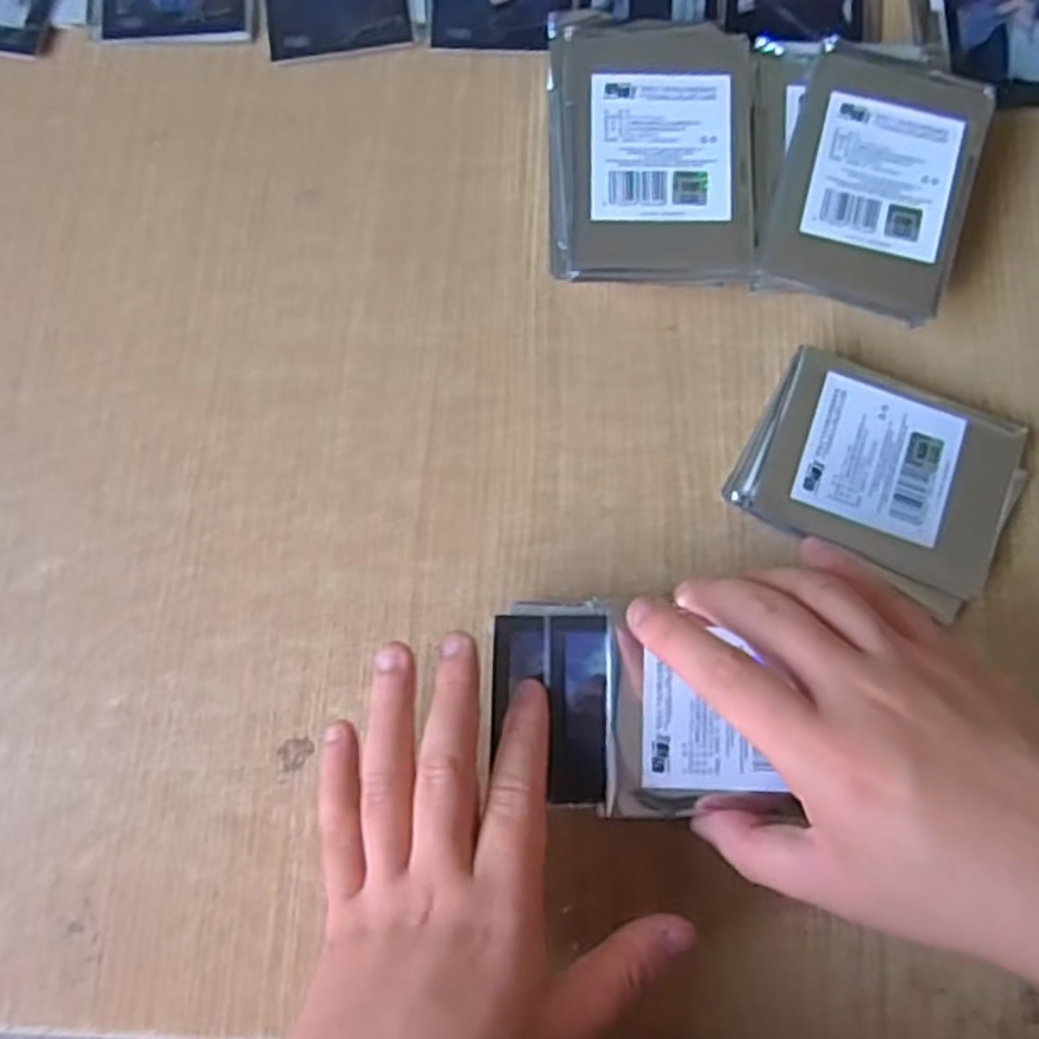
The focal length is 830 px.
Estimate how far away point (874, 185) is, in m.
0.356
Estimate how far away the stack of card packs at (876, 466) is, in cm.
36.3
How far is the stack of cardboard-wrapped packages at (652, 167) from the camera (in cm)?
37.4
